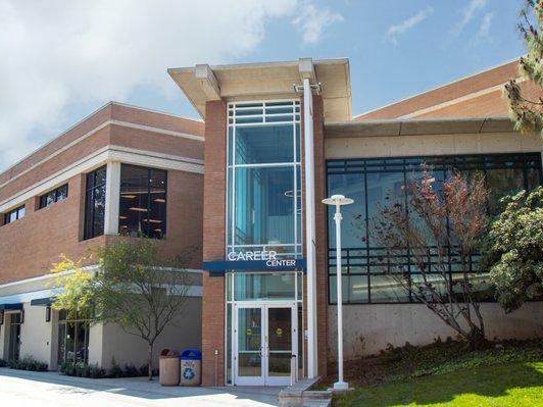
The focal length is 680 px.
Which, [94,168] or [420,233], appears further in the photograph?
[94,168]

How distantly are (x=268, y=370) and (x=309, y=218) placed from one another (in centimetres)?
455

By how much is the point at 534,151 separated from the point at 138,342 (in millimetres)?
15579

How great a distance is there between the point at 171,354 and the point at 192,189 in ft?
27.0

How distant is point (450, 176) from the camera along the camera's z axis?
71.3 feet

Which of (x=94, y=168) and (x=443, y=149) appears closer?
(x=443, y=149)

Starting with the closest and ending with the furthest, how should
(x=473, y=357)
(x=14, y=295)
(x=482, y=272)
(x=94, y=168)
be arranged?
1. (x=473, y=357)
2. (x=482, y=272)
3. (x=94, y=168)
4. (x=14, y=295)

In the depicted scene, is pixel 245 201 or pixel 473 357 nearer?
pixel 473 357

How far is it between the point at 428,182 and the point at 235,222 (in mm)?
5859

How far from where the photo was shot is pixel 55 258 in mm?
28775

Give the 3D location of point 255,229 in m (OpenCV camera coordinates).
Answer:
(-0.48, 0.77, 20.58)

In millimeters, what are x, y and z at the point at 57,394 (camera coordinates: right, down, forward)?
(-6050, 5400, 19356)

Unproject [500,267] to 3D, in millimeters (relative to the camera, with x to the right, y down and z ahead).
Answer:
(5943, 1667, 17692)

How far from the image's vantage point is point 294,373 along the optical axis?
758 inches

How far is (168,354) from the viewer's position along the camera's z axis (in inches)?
842

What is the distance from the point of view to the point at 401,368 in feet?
58.8

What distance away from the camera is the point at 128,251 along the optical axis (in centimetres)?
2298

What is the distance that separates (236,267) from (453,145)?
8.35 m

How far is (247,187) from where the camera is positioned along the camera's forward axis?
21.0m

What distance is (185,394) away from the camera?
18.4m

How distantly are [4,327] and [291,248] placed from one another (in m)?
20.8

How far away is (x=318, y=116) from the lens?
2165 cm

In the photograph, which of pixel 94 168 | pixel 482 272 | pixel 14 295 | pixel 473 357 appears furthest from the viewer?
pixel 14 295
